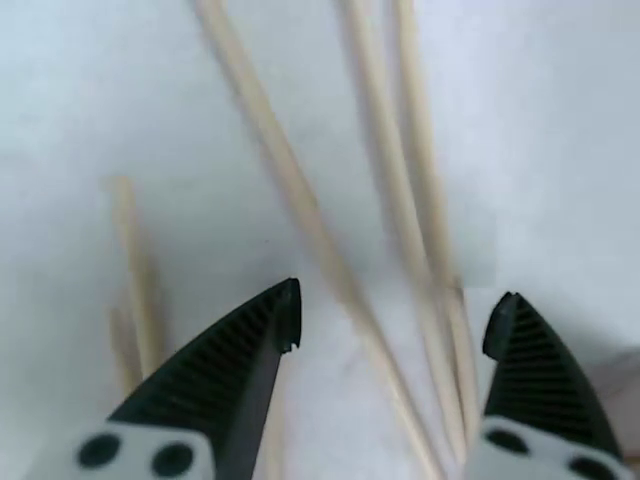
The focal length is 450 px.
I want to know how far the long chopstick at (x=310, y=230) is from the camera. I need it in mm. 134 millimetres or so.
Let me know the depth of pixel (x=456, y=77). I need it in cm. Around 13.9 centimetres.
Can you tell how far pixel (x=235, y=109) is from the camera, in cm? Roughly 13.0 centimetres.
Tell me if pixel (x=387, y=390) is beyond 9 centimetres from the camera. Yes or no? Yes
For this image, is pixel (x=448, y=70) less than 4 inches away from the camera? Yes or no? No
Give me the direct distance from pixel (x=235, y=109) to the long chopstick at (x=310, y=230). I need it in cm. Best guess: 4.1 centimetres.
